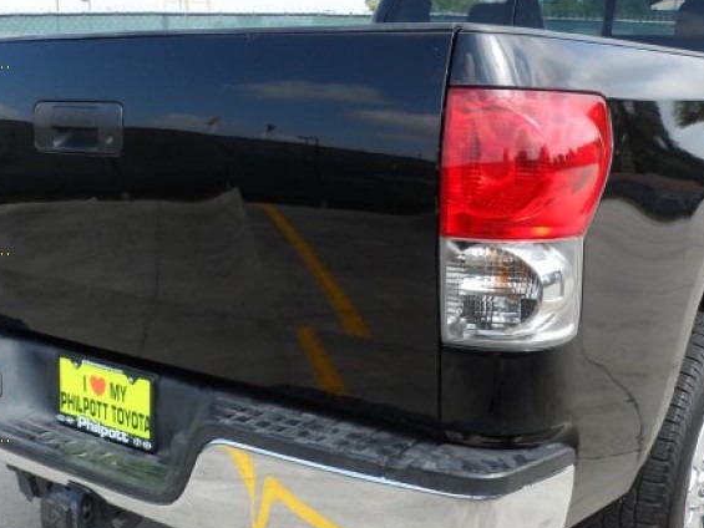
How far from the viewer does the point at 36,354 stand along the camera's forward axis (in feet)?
8.51

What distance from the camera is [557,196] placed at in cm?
182

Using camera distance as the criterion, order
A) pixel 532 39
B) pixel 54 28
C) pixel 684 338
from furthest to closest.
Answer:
pixel 54 28
pixel 684 338
pixel 532 39

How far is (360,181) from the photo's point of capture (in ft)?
6.34

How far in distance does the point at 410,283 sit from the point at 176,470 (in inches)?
27.2

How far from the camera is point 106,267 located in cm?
239

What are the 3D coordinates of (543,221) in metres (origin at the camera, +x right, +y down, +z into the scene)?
(0.35, -0.08, 1.82)

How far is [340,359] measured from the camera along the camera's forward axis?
203 cm

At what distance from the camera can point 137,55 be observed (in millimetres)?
2264

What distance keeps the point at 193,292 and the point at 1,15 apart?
29.1 feet

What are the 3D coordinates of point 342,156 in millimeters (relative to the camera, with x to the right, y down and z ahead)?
(-19, -209, 1953)

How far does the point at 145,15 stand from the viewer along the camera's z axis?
10272 millimetres

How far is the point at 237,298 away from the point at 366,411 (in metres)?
0.39

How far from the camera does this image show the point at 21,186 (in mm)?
2503

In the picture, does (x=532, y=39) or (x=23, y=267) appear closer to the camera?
(x=532, y=39)

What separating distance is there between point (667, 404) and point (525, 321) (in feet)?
1.96

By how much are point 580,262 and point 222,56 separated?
2.85ft

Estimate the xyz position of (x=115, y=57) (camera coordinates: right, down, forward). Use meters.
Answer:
(-0.54, -0.47, 2.30)

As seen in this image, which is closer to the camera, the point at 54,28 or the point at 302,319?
the point at 302,319

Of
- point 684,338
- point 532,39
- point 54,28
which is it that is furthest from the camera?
point 54,28

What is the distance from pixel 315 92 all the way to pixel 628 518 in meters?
1.25

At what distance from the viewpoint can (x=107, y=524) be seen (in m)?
2.51
